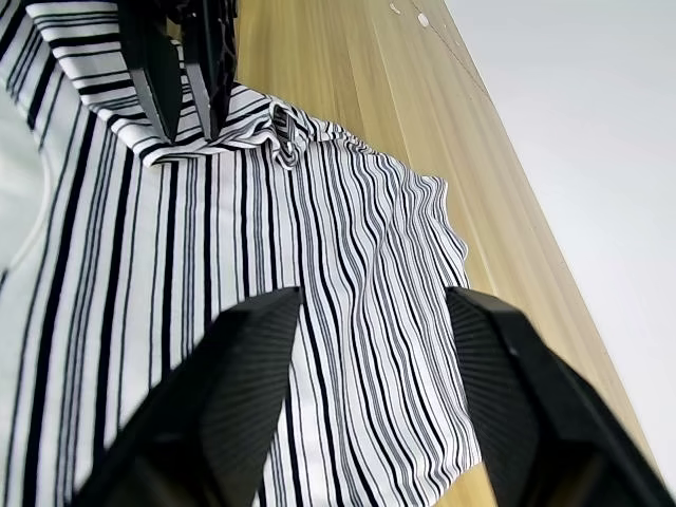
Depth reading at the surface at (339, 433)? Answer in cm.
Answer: About 20.8 centimetres from the camera.
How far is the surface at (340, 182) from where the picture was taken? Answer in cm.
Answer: I'd say 31.0 centimetres.
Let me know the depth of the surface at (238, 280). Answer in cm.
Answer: Looks like 19.7 centimetres.
